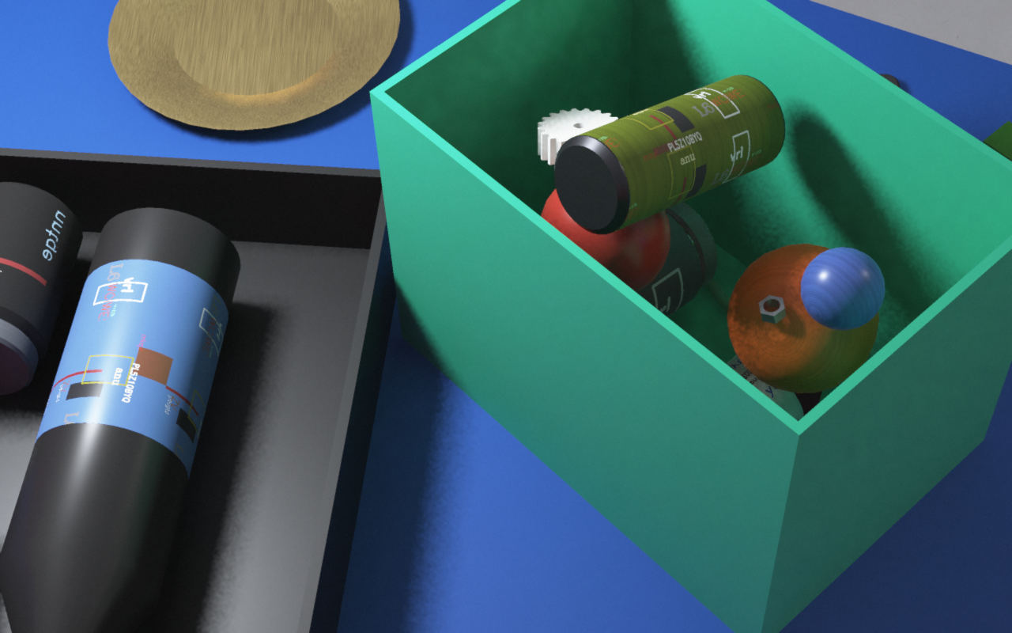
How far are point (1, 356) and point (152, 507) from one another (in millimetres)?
160

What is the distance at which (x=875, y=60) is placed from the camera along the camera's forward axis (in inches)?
48.27

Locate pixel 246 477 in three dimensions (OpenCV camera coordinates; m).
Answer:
(-0.154, 0.096, 1.031)

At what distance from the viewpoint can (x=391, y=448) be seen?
3.425ft

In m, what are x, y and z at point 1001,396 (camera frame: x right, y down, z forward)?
(0.301, 0.049, 1.053)

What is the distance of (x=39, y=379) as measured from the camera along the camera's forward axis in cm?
107.9

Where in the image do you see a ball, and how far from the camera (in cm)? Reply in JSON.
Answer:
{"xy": [842, 289], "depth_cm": 87.5}

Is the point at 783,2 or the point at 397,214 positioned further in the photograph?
the point at 783,2

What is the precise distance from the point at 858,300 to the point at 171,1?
620 mm

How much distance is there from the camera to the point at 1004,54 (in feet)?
7.728

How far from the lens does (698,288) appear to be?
1045 mm

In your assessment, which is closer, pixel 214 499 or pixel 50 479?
pixel 50 479

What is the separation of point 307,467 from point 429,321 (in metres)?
0.113

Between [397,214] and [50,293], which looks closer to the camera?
[397,214]

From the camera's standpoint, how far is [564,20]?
0.998 metres

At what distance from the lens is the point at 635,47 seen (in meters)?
1.066

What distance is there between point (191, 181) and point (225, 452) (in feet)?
0.583

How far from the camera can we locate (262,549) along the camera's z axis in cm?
100.2
